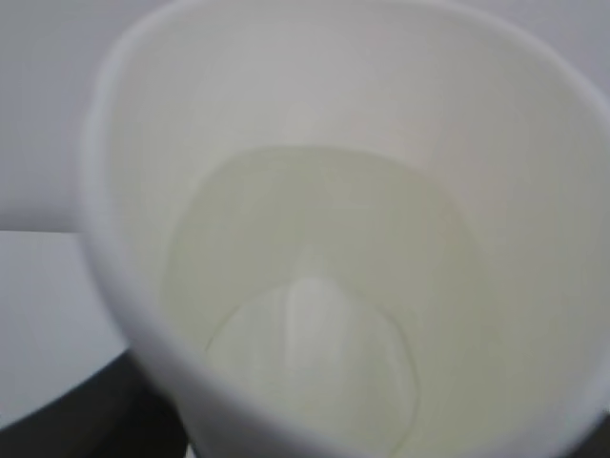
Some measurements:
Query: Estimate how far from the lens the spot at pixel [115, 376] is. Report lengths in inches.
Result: 3.3 inches.
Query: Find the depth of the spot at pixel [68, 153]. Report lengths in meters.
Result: 0.291 meters.
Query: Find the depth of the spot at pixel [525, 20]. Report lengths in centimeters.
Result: 24.6 centimeters.
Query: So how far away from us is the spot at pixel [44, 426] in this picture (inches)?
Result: 2.7 inches.
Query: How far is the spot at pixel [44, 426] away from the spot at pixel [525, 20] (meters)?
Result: 0.269 meters.
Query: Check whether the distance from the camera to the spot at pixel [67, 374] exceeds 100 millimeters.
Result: Yes.
